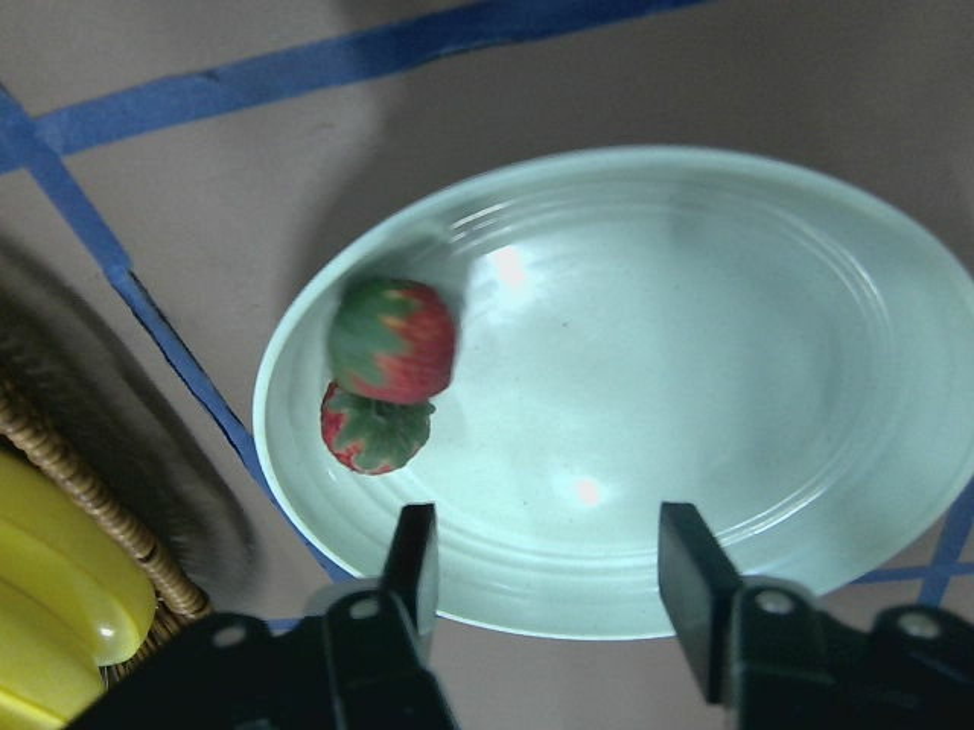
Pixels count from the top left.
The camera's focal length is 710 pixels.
Tell me which way, left or right, the TCP should go for the strawberry at pixel (393, 330). -> left
Would the gripper still be short of the strawberry at pixel (393, 330) after advancing 40 mm in the direction it points? (yes/no) -> No
How far do I need to slide sideways to line up with the plate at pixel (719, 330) (millimetres)? Number only. Positive means right. -> 45
Along the approach axis only, how far from the fingertips to the plate (millimetres)? Number only. -> 37
